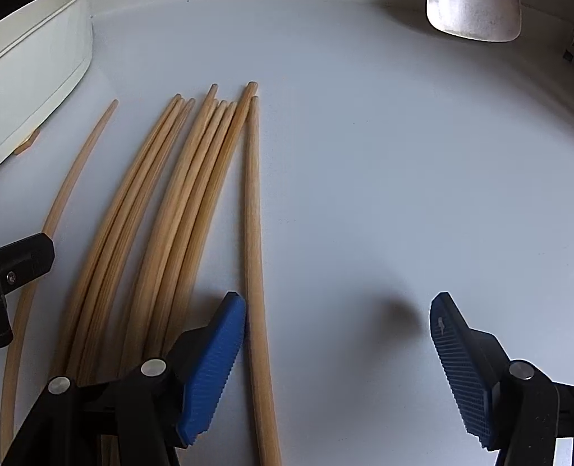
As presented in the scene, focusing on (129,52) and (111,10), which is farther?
(111,10)

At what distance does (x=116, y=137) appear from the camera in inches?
7.85

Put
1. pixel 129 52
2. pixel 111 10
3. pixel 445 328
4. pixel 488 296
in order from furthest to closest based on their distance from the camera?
pixel 111 10 > pixel 129 52 > pixel 488 296 > pixel 445 328

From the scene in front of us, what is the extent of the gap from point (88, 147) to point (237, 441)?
191 mm

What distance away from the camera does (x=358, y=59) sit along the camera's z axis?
0.235m

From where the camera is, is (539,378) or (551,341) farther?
(551,341)

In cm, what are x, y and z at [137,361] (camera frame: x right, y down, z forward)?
(-5.8, 4.8, 11.6)

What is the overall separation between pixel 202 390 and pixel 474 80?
0.265 metres

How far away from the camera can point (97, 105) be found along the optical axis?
0.744 ft

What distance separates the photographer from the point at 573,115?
7.65 inches

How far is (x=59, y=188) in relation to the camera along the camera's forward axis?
0.585 ft

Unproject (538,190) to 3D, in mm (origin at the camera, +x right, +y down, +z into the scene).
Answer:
(138, -23, 154)

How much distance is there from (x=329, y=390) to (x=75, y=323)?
0.110 metres

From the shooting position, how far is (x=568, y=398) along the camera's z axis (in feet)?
0.189

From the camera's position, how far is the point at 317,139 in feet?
0.601

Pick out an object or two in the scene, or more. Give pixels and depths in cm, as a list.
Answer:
- metal spatula [473, 0]: 21.9 cm

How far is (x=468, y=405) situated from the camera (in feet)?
0.240
